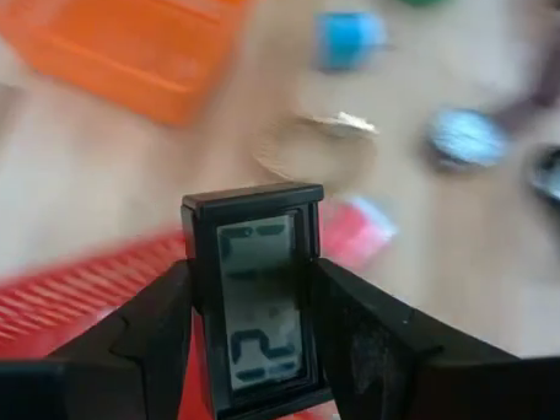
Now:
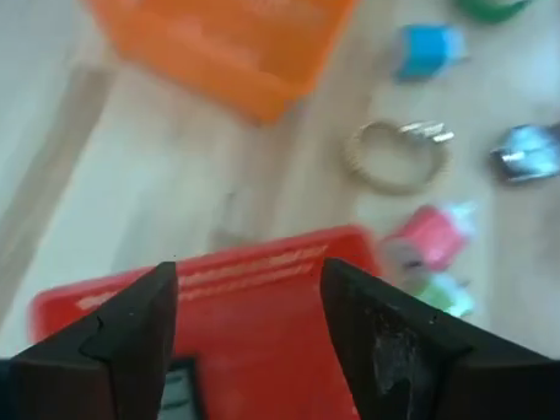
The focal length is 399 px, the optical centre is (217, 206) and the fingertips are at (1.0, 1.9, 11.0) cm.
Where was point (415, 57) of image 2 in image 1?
[330, 45]
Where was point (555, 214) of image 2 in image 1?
[501, 202]
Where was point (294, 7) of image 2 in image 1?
[198, 6]
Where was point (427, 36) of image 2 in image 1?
[344, 24]
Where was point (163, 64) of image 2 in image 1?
[72, 76]
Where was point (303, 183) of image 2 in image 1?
[214, 185]
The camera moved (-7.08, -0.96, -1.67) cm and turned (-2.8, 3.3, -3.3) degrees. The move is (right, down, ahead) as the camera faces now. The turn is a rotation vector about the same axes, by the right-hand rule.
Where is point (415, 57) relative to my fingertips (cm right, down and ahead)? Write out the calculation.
In image 1: (330, 45)
Lens distortion: small
With the camera's turn undone = (330, 45) rotated by (2.8, -3.3, 3.3) degrees = (317, 31)
Shift in x = 317 - 415 = -98 px
Pixels from centre = 317 - 217 = 100 px
Depth = (focal length * move right - pixels from centre * move ahead) / shift = (399 * (-7.08) - 100 * (-1.67)) / (-98) = (-2824.92 - (-167)) / (-98) = -2657.92 / (-98) = 27.1 cm
Right of the camera ~ 13.7 cm
Down from the camera ~ -10.2 cm
Offset = (right, down, depth) - fingertips = (13.7, -10.2, 27.1) - (1.0, 1.9, 11.0) = (12.7, -12.1, 16.1) cm
Is that point where the fingertips would close? no
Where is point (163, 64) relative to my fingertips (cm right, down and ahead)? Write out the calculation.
In image 1: (72, 76)
Lens distortion: small
With the camera's turn undone = (72, 76) rotated by (2.8, -3.3, 3.3) degrees = (51, 42)
Shift in x = 51 - 163 = -112 px
Pixels from centre = 51 - 217 = -166 px
Depth = (focal length * move right - pixels from centre * move ahead) / shift = (399 * (-7.08) - (-166) * (-1.67)) / (-112) = (-2824.92 - 277.22) / (-112) = -3102.14 / (-112) = 27.7 cm
Right of the camera = (x - centre x) * depth / focal length = (163 - 217) * 27.7 / 399 = -3.7 cm
Down from the camera = (y - centre y) * depth / focal length = (64 - 206) * 27.7 / 399 = -9.9 cm
Offset = (right, down, depth) - fingertips = (-3.7, -9.9, 27.7) - (1.0, 1.9, 11.0) = (-4.7, -11.8, 16.7) cm
Is that point where the fingertips would close? no
